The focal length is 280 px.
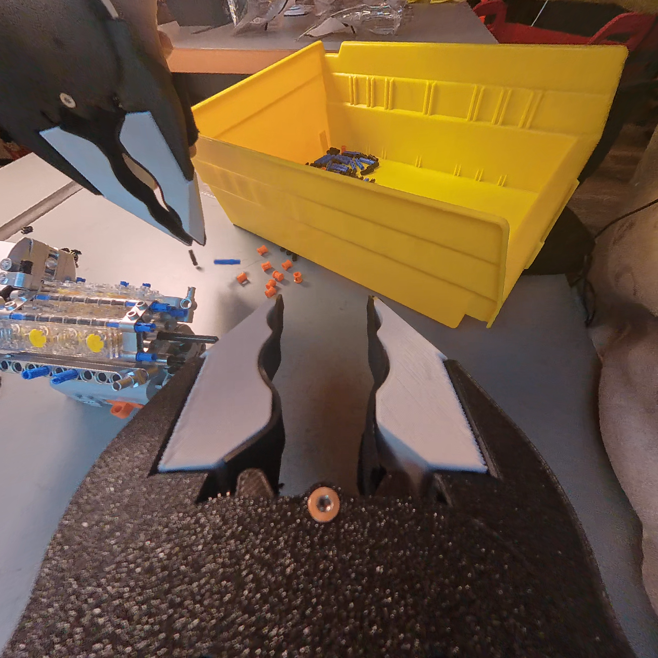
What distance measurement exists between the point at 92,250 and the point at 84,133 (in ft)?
0.598

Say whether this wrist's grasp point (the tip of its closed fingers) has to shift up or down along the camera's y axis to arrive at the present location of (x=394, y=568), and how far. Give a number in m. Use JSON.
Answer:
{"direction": "down", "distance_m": 0.053}

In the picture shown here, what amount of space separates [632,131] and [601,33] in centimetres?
256.3

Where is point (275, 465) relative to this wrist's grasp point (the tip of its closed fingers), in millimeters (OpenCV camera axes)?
(-30, 93, 5)

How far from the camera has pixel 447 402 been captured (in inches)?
3.08

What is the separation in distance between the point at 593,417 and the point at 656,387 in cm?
3.6

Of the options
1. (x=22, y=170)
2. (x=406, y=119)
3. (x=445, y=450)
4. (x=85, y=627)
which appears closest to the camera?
(x=85, y=627)

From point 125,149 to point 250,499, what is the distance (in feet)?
0.670

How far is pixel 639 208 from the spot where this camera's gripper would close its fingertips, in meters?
0.205

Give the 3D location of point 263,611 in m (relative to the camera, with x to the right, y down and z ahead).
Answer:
(-0.009, 0.041, 0.040)

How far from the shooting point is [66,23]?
11.5 centimetres

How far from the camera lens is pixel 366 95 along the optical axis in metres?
0.311

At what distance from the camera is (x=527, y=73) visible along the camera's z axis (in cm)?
22.3

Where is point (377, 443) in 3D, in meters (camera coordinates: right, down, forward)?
(0.013, 0.030, 0.073)

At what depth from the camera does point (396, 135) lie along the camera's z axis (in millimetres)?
317

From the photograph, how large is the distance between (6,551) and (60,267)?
161mm

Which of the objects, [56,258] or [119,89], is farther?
[56,258]

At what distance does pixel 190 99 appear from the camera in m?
0.561

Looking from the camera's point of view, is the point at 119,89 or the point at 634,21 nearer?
the point at 119,89

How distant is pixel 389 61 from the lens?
0.276 m

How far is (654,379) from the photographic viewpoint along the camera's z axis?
0.154 m

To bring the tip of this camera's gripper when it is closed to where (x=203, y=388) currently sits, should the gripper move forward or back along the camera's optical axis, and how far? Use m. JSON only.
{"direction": "back", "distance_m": 0.071}

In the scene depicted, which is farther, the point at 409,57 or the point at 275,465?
the point at 409,57

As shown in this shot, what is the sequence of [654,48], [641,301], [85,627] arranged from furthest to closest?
[654,48] → [641,301] → [85,627]

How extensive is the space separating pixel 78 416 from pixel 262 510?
20.7cm

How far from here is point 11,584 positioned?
13.5 centimetres

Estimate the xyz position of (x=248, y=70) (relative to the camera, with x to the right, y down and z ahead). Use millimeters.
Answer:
(-141, -452, 482)
